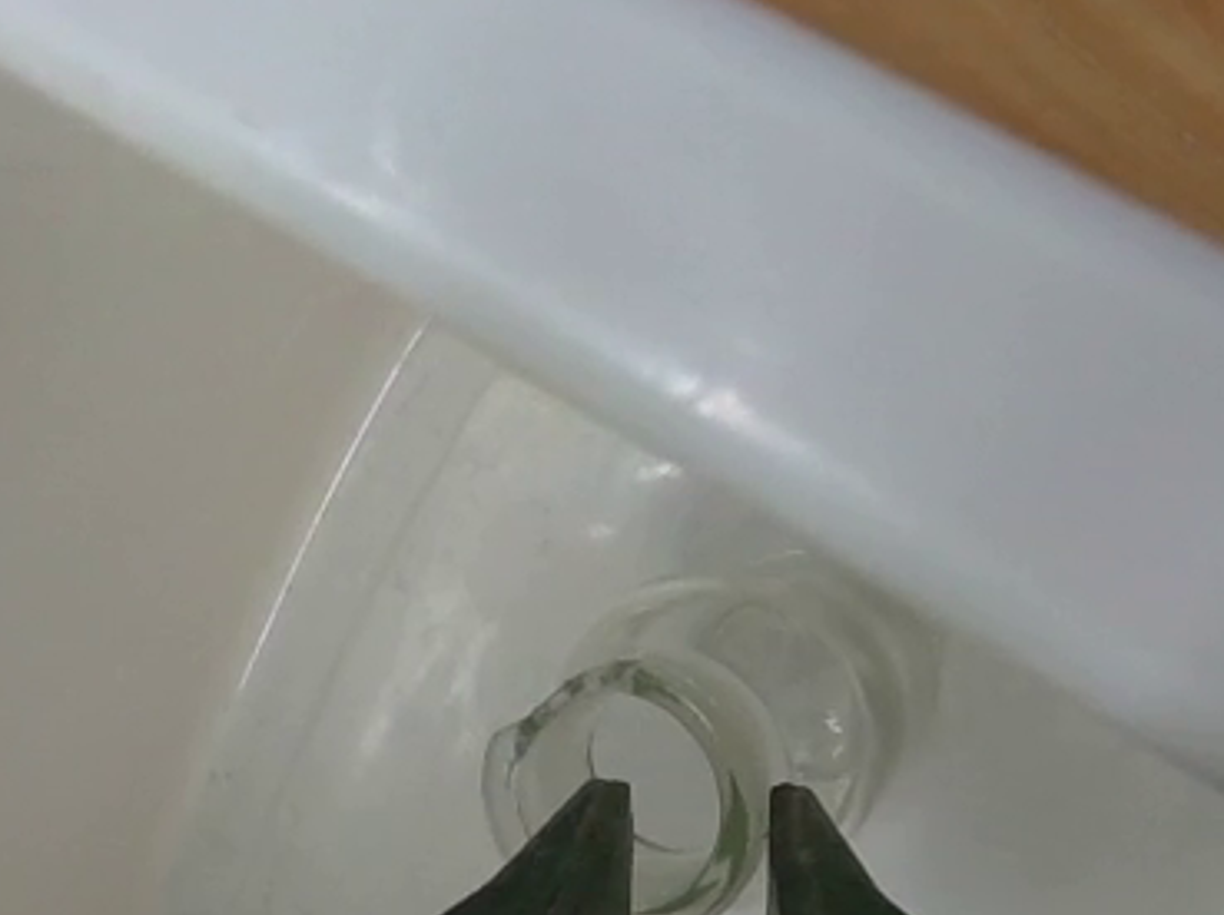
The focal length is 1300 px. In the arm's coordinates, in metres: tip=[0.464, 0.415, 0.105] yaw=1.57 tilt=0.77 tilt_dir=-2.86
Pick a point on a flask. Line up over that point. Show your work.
Flask: pixel (804, 691)
Spot straight below the gripper: (720, 795)
Offset right in the picture ~ -0.001 m
Offset up in the picture ~ 0.005 m
Picture right, in the arm's axes = (cos(yaw), sin(yaw)) = (cos(1.57), sin(1.57)) = (0.001, 1.000)
Picture up, in the arm's axes = (-sin(yaw), cos(yaw)) = (-1.000, 0.001)
Move = offset right * picture right + offset up * picture up = -0.001 * (0.001, 1.000) + 0.005 * (-1.000, 0.001) = (-0.005, -0.001) m
Target = tip + move = (0.464, 0.415) + (-0.005, -0.001) = (0.459, 0.414) m
Distance to move = sqrt((-0.005)**2 + (-0.001)**2) = 0.005 m
Lined up to begin with (within 0.02 m)? 0.005 < 0.02, so yes
